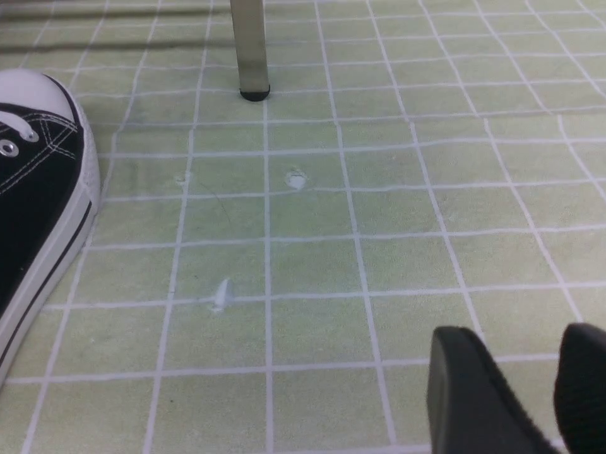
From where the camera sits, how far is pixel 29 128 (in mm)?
274

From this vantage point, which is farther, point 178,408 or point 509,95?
point 509,95

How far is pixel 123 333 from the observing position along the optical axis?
26.7 centimetres

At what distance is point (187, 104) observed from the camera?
0.42 meters

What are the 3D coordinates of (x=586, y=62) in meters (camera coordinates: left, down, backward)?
(-0.210, -0.123, -0.435)

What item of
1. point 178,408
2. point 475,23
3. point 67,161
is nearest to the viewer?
point 178,408

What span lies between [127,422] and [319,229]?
0.457 feet

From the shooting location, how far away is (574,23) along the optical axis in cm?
48.3

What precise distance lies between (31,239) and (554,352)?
0.24 m

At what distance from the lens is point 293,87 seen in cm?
43.0

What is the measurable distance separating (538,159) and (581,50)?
0.15 meters

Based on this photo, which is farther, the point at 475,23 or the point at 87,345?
the point at 475,23

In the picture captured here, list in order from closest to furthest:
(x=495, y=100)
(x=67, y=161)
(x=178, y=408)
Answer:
(x=178, y=408)
(x=67, y=161)
(x=495, y=100)

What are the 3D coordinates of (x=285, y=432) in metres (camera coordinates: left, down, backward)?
(0.007, 0.082, -0.228)

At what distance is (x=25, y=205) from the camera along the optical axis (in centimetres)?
26.1

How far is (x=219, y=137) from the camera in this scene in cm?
38.6

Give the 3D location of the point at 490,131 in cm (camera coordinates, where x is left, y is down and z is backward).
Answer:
(-12.1, -6.2, -37.5)

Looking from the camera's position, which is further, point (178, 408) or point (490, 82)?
point (490, 82)

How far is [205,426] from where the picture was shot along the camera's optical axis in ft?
0.76

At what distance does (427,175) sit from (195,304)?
0.16 m

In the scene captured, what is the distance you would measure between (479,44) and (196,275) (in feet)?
1.02

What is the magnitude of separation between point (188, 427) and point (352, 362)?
0.07m

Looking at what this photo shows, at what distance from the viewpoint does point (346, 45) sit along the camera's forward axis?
18.83 inches
